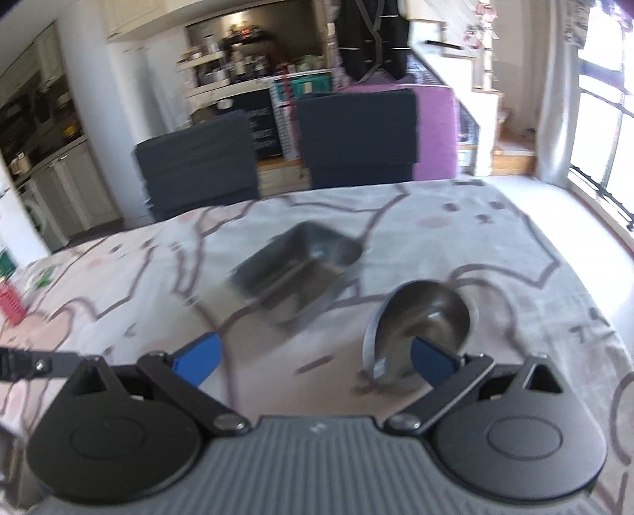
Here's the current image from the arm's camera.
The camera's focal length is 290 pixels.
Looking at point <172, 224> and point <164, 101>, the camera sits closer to point <172, 224>.
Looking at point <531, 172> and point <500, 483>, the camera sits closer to point <500, 483>.
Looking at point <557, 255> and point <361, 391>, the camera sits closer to point <361, 391>.
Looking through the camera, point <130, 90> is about 159.7 cm away.
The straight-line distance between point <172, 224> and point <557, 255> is 68.8 cm.
